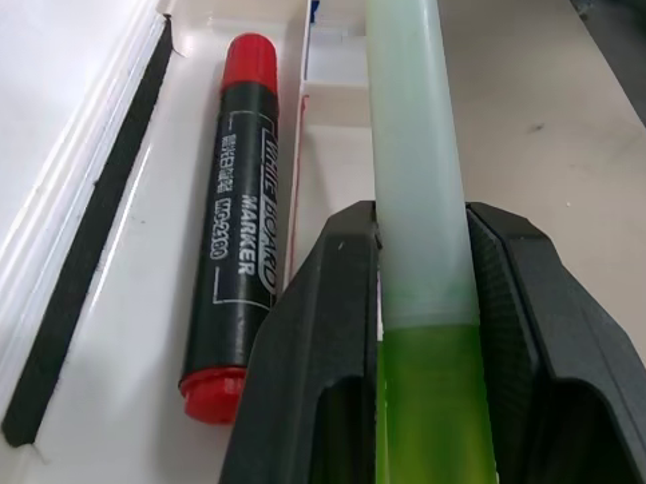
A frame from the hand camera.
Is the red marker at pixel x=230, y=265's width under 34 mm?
yes
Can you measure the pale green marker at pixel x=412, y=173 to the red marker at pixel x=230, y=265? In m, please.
about 0.051 m
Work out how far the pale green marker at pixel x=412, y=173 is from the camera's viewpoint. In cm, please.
about 9.2 cm
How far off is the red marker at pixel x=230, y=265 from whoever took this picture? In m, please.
about 0.117 m
